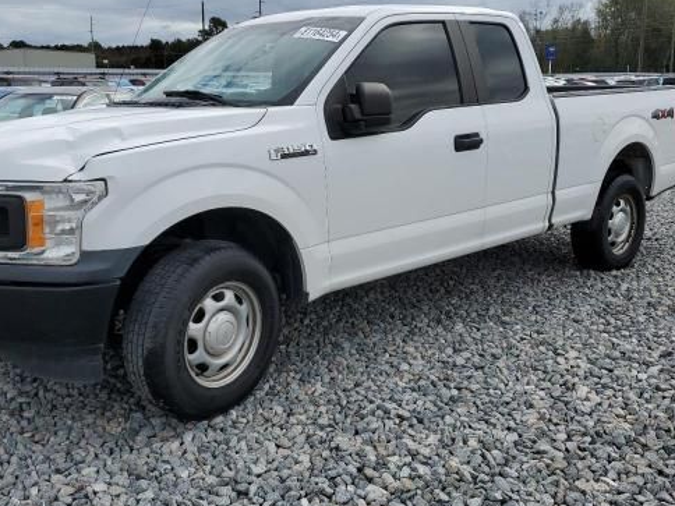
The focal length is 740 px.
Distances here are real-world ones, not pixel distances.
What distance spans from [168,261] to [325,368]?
4.29ft

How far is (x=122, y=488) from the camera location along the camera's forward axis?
3020mm

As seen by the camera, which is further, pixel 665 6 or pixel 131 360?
pixel 665 6

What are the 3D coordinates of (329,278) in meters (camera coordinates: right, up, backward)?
(-0.04, -0.13, -3.93)

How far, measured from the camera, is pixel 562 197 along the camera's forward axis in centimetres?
537

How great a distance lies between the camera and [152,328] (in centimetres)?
316

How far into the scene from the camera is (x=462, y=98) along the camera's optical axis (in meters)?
4.59

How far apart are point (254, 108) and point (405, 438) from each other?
1.76 metres

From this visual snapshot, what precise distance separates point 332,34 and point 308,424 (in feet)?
6.91

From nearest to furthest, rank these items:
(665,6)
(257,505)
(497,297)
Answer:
1. (257,505)
2. (497,297)
3. (665,6)

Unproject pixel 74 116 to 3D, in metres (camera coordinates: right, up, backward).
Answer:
(-1.38, 0.72, -3.82)

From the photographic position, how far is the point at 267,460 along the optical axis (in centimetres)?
324

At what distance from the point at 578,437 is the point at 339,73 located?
2138mm

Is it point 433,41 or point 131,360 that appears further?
point 433,41

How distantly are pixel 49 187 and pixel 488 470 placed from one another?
85.1 inches

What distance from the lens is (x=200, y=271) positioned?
3272 millimetres

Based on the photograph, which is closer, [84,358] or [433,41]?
[84,358]

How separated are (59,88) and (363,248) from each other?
28.8ft

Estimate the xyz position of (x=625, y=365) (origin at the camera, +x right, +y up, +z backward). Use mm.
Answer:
(1609, -630, -4268)

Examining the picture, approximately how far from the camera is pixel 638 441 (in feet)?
11.3

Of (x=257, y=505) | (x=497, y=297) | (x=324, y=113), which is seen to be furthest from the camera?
(x=497, y=297)

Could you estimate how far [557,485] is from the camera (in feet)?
10.1

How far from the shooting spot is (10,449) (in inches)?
130
